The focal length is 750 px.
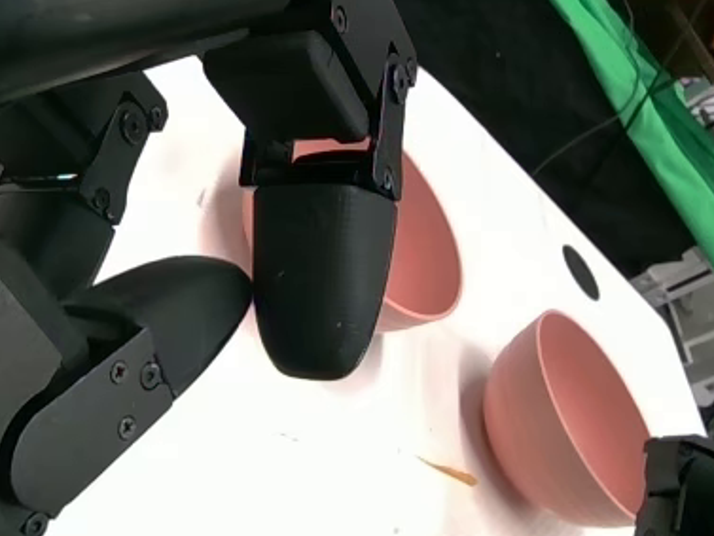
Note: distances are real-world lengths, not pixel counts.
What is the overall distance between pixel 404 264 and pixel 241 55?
0.272m

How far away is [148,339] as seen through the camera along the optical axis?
110 millimetres

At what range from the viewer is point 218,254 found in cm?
33.0

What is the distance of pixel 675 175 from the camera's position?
1.020 m

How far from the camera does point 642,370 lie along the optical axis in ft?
2.343

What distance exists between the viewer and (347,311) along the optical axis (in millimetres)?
128

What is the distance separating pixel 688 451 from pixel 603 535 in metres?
0.223

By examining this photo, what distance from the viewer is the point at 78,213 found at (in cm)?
12.2

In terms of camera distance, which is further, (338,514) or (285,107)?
(338,514)

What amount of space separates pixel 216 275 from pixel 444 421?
29.9 centimetres

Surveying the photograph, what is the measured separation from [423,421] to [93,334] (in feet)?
0.991

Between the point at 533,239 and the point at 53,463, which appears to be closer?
the point at 53,463

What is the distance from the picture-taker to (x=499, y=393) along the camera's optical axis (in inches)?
16.21

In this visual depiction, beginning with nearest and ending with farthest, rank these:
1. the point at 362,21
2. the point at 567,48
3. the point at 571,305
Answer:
the point at 362,21
the point at 571,305
the point at 567,48

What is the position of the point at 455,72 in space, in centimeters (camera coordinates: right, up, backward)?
(12.4, 24.7, -94.3)

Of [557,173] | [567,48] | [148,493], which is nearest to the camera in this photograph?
[148,493]

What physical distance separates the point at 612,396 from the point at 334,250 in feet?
1.258

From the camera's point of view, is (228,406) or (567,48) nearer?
(228,406)

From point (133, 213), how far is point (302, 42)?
7.99 inches

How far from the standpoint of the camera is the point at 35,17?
62mm

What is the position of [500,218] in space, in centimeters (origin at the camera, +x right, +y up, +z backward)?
(11.8, 4.2, -63.1)

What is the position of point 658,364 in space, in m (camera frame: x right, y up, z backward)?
(0.291, -0.093, -0.758)

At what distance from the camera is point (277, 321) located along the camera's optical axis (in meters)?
0.132
